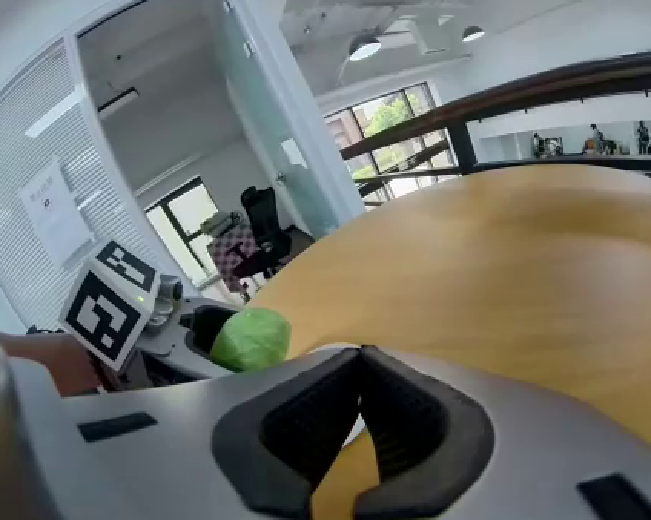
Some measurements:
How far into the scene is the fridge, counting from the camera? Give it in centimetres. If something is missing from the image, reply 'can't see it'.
can't see it
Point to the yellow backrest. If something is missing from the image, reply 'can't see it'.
can't see it
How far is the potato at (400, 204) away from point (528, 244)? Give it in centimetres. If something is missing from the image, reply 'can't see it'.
can't see it
